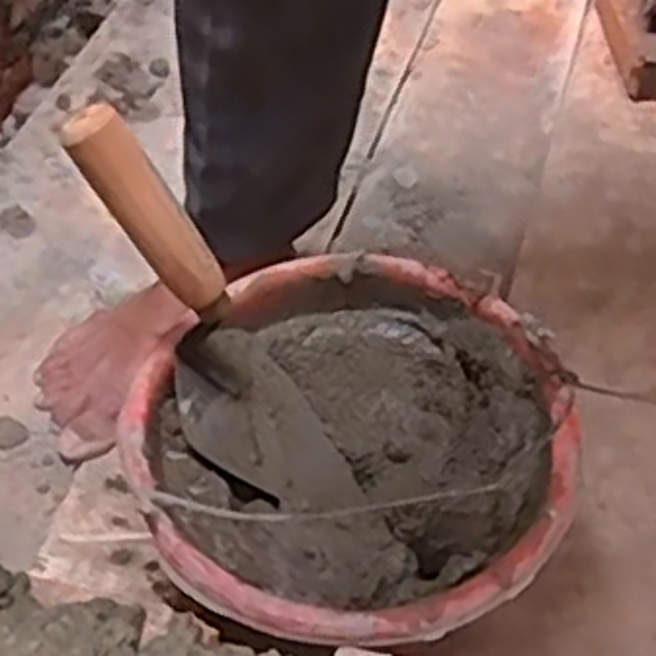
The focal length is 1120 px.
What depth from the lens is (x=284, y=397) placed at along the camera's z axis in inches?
26.63

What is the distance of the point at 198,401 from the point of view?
0.63 meters

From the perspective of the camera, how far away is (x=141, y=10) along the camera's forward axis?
1128mm

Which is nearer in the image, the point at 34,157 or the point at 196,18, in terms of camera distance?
the point at 196,18

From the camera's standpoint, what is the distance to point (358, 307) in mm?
691

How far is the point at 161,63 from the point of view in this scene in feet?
3.50

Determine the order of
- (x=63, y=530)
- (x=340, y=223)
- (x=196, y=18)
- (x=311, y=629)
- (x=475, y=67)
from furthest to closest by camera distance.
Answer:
(x=475, y=67) → (x=340, y=223) → (x=63, y=530) → (x=196, y=18) → (x=311, y=629)

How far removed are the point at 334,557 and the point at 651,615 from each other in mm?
242

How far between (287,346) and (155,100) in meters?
0.42

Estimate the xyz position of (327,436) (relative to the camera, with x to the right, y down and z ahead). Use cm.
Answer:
(0.0, 6.6, 68.1)

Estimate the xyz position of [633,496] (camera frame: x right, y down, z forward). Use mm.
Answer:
(210, 116, 755)

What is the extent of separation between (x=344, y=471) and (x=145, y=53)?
1.837 ft

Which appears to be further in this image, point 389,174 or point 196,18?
point 389,174

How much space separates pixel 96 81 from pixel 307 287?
45.8 cm

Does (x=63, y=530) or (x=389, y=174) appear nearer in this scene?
(x=63, y=530)

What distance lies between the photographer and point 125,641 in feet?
1.16

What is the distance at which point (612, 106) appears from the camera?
1039mm

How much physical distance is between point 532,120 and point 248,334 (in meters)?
0.47

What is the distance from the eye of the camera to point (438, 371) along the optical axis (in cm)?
67.7

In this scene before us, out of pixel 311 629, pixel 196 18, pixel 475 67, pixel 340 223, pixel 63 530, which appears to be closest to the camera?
pixel 311 629

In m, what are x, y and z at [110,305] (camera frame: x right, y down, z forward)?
(-0.168, -0.017, 0.877)

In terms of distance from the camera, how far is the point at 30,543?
2.398ft

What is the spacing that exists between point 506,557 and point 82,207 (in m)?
0.53
